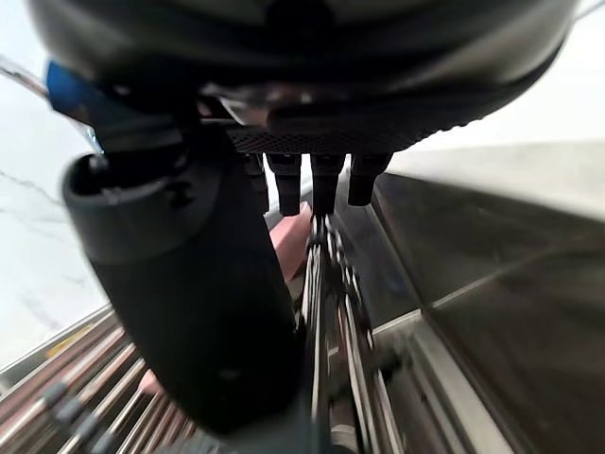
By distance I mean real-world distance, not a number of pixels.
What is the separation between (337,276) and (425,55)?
80 mm

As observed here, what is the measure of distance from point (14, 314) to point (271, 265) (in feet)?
2.79

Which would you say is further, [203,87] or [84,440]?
[84,440]

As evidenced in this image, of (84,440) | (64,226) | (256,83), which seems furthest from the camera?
(64,226)

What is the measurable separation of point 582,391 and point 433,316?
171 millimetres

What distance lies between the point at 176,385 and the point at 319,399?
36 millimetres

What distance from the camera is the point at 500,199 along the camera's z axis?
12.8 centimetres

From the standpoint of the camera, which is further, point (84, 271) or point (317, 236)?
point (84, 271)

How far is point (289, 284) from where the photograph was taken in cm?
10.9

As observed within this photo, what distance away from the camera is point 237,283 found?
61 millimetres

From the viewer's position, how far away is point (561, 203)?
0.13 metres

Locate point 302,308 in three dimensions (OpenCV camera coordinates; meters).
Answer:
(-0.001, 0.026, 0.093)

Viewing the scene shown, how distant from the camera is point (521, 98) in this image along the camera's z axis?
0.20 m

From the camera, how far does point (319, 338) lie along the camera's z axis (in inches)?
3.39

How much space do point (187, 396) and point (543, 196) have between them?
0.504 feet

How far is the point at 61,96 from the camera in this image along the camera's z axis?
0.05 meters

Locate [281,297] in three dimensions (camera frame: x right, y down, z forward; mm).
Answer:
(-6, 17, 70)

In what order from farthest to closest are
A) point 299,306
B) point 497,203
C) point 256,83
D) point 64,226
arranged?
point 64,226 > point 497,203 > point 299,306 > point 256,83

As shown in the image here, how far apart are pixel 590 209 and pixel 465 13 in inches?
6.07

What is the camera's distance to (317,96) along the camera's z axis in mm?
51

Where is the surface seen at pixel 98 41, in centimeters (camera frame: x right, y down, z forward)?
(-3.2, -2.9, 4.3)

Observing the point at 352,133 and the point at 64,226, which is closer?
the point at 352,133

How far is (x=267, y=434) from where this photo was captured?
0.07 metres
